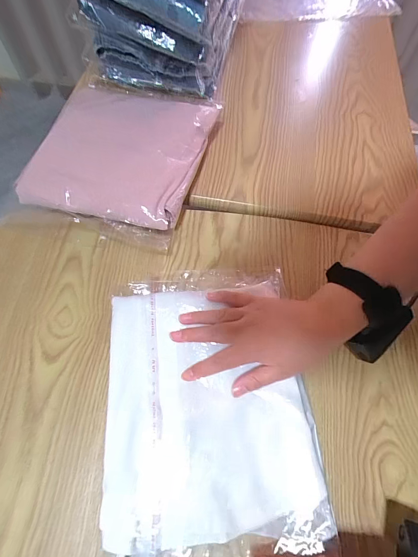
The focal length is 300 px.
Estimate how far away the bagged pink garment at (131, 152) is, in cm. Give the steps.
Endpoints: (46, 135), (192, 183)
True span ≈ 22.0 cm
Apparent span = √((192 − 46)² + (183 − 135)²) = 154 px
Distance from the camera = focal length × true span / apparent span = 300 × 22.0 / 154 = 42.9 cm
